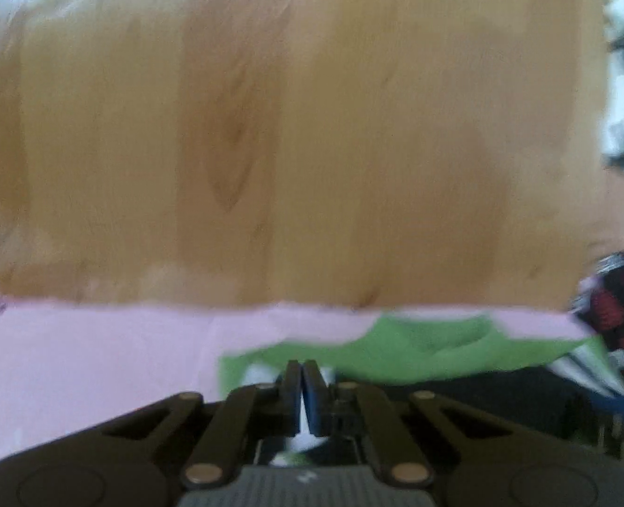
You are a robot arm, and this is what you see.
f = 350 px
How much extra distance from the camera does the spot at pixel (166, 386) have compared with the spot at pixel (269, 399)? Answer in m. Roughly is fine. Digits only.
0.13
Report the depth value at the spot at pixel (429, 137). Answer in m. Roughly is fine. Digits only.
0.32
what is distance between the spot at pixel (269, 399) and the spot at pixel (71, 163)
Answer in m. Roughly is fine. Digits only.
0.31
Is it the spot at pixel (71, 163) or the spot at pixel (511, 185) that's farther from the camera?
spot at pixel (511, 185)
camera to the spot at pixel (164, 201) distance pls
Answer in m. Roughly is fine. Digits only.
0.31
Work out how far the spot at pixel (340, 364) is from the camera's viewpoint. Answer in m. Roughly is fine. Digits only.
0.25
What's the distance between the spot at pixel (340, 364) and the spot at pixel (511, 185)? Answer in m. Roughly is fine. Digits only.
0.29
